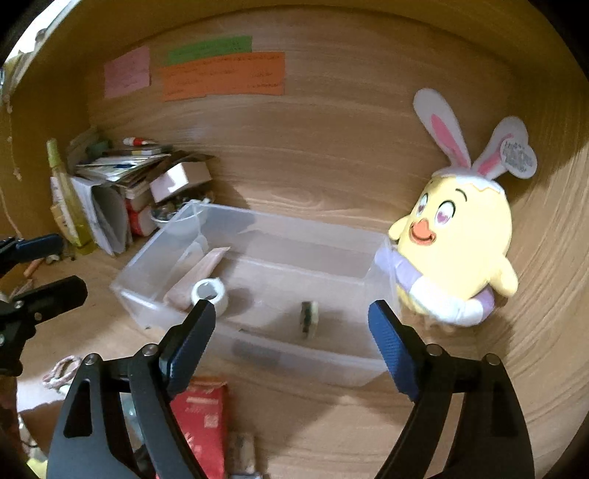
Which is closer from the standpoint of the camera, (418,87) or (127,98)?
(418,87)

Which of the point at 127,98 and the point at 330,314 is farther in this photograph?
the point at 127,98

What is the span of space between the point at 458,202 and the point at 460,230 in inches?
1.12

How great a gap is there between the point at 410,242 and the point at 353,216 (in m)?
0.126

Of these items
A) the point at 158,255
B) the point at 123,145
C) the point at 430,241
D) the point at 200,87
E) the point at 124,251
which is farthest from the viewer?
the point at 123,145

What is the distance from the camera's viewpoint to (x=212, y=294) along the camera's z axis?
243 millimetres

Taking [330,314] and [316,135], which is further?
[316,135]

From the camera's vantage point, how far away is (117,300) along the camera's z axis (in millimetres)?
236

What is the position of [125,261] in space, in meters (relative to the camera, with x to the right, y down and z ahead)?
(-0.263, 0.027, 0.293)

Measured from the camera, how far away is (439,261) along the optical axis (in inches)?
7.38

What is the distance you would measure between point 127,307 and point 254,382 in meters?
0.151

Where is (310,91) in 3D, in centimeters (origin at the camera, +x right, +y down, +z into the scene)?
(2.6, -19.7, 24.5)

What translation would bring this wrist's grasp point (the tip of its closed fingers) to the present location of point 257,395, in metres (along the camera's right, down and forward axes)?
(-0.031, 0.104, 0.047)

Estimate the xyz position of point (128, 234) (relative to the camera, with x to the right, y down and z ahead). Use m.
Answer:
(-0.270, -0.017, 0.309)

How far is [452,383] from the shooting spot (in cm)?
5.0

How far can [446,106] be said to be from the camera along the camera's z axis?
18.4 centimetres

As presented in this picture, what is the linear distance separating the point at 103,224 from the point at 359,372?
372 mm

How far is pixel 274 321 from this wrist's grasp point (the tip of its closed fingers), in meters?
0.125

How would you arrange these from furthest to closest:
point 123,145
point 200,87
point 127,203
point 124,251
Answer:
point 123,145
point 124,251
point 127,203
point 200,87

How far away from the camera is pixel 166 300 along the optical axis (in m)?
0.225

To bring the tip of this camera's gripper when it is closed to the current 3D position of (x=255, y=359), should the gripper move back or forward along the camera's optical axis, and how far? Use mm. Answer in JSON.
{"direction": "forward", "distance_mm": 52}

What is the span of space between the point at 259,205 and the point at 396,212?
219 mm

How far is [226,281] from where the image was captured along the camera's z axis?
282mm

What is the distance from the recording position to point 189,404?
0.454ft

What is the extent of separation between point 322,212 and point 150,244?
24.9cm

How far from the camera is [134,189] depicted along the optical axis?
0.276 meters

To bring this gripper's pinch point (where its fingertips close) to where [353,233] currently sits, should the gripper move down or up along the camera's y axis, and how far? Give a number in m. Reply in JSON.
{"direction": "up", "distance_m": 0.050}
